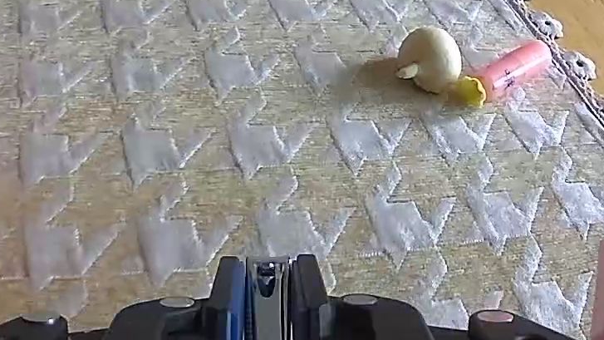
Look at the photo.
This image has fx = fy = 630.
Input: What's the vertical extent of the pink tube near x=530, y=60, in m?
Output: approx. 0.017m
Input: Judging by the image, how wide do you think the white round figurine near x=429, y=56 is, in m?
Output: approx. 0.031m
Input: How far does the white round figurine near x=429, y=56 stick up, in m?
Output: approx. 0.024m
